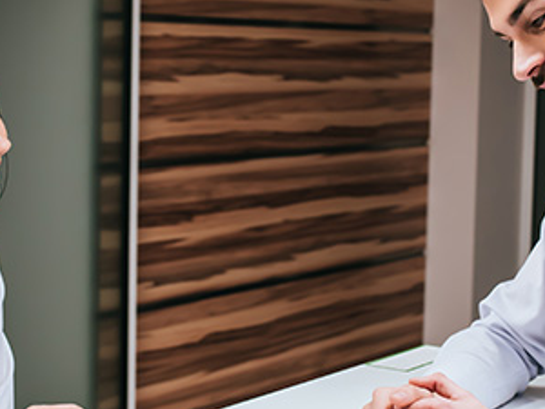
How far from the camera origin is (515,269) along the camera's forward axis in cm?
529

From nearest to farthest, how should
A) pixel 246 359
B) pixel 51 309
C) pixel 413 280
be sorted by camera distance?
pixel 51 309, pixel 246 359, pixel 413 280

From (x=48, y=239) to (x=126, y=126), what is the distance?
1.50 feet

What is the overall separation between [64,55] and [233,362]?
4.51 ft

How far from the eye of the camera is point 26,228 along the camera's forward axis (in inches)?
140

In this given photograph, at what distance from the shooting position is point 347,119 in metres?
4.74

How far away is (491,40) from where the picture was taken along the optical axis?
5.01 metres

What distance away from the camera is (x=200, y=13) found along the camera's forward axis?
4.02 metres

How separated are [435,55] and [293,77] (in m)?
0.95

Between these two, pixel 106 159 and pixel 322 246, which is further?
pixel 322 246

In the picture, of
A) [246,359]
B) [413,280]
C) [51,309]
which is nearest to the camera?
[51,309]

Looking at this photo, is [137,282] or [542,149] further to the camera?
[542,149]

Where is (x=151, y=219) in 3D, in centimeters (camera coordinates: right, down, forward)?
(-40, 5, 395)

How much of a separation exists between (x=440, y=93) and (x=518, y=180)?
53 cm

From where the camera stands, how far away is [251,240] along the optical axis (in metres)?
4.37

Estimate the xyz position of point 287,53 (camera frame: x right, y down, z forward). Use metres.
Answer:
(0.06, -0.56, 4.41)

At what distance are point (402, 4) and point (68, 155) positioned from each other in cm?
186

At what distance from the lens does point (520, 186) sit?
17.2ft

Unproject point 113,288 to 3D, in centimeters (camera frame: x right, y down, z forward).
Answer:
(-52, 27, 389)

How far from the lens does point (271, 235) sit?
4.46 metres

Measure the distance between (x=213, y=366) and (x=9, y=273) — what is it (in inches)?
40.4

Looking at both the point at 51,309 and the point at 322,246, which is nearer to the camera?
the point at 51,309

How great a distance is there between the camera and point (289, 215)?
453 centimetres
